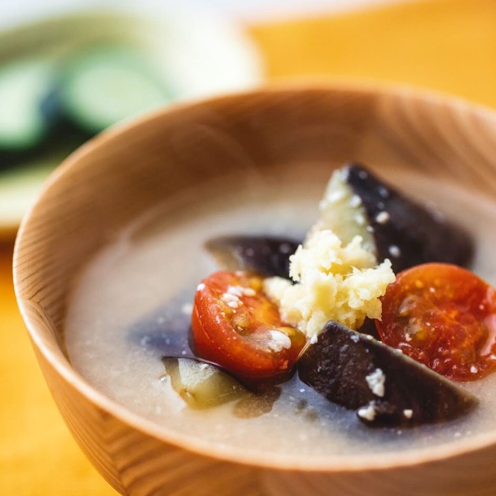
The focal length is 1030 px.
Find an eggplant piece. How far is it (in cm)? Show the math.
Location: (379, 380)
Edge pixels: (304, 352), (466, 412)
Size in the image = sqrt((466 - 304)^2 + (412 - 352)^2) = 173 px
Real size ≈ 3.4 cm
Distance from the camera = focal length * real size / size in the image = 1030 * 3.4 / 173 = 20.2 cm
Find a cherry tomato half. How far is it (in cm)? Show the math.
Location: (243, 326)
Edge pixels: (199, 284), (287, 370)
Size in the image = sqrt((287 - 199)^2 + (370 - 284)^2) = 123 px
Real size ≈ 2.6 cm
Distance from the camera = focal length * real size / size in the image = 1030 * 2.6 / 123 = 21.8 cm
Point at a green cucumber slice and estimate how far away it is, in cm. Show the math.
Location: (110, 87)
Edge pixels: (61, 96), (163, 81)
Size in the image = sqrt((163 - 61)^2 + (96 - 81)^2) = 103 px
Real size ≈ 3.8 cm
Distance from the camera = focal length * real size / size in the image = 1030 * 3.8 / 103 = 38.0 cm
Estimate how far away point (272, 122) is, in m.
0.285
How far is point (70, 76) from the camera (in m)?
0.387
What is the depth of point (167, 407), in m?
0.211
